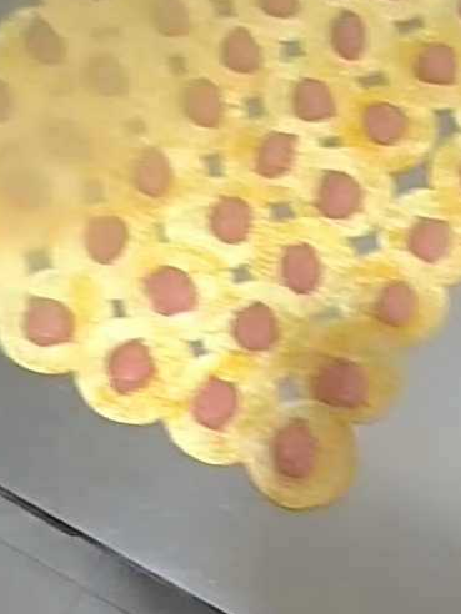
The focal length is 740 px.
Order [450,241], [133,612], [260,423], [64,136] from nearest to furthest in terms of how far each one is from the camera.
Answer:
[260,423]
[450,241]
[64,136]
[133,612]

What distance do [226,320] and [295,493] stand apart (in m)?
0.148

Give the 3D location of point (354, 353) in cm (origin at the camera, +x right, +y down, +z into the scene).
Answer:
(9.3, 3.5, 55.4)

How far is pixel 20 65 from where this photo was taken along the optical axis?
693mm

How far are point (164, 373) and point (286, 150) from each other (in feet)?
0.715

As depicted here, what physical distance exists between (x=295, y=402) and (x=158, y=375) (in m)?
0.105

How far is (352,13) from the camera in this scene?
0.690m

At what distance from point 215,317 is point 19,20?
31.9 centimetres

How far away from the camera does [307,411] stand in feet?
1.787

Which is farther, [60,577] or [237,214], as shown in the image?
[60,577]

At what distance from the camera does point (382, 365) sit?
1.829 feet

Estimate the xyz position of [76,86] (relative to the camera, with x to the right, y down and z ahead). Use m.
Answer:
(-0.124, -0.176, 0.682)

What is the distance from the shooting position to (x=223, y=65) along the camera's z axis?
68.6 centimetres

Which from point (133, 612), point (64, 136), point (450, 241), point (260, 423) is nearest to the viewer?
point (260, 423)

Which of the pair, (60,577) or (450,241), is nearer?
(450,241)

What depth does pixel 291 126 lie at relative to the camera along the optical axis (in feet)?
2.168

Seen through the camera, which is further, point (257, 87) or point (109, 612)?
point (109, 612)

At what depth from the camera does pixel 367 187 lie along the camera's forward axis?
629 mm

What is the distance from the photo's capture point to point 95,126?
665 mm

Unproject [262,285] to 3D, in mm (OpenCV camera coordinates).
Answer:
(26, -15, 595)

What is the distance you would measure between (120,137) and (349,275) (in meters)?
0.222

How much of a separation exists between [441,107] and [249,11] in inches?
7.49

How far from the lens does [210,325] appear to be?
0.582m
